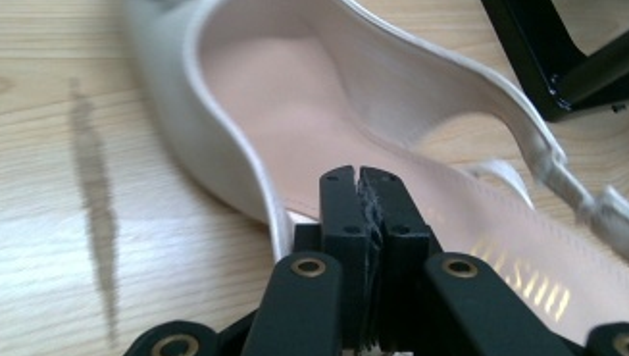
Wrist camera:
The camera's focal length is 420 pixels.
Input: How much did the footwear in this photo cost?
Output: I can't tell its price from the photo.
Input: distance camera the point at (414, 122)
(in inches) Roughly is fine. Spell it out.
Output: seven inches
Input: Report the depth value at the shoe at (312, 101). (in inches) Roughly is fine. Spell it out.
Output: seven inches
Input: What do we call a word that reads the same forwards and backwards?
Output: A word that reads the same both ways is called a palindrome.
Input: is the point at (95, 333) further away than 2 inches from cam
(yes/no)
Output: yes
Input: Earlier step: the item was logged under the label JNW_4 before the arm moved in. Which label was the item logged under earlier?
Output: JNW_4
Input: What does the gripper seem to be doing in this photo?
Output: It seems to be reaching for the edge of a shoe, perhaps to pick it up or move it.
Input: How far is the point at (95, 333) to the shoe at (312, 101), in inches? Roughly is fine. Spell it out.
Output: five inches
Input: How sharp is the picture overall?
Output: Somewhat soft and blurry
